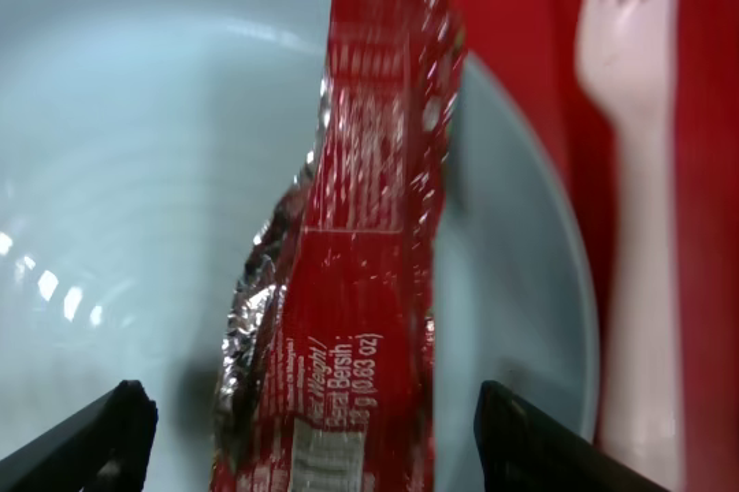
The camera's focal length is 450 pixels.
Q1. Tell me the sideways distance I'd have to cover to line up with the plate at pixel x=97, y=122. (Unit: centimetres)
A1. left: 5.4 centimetres

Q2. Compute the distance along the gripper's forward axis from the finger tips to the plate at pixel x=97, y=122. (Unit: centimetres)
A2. roughly 4.2 centimetres

